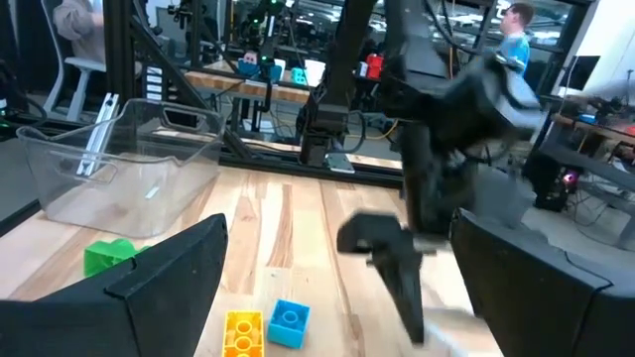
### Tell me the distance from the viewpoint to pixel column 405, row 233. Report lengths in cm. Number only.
27.1

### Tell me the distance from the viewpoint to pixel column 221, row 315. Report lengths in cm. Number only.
30.7

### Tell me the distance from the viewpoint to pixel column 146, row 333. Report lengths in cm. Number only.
6.4

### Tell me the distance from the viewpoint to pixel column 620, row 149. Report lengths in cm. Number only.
300.5

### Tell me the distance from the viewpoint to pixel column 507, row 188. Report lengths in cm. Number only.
24.7

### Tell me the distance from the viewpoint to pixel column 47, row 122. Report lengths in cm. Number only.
61.1

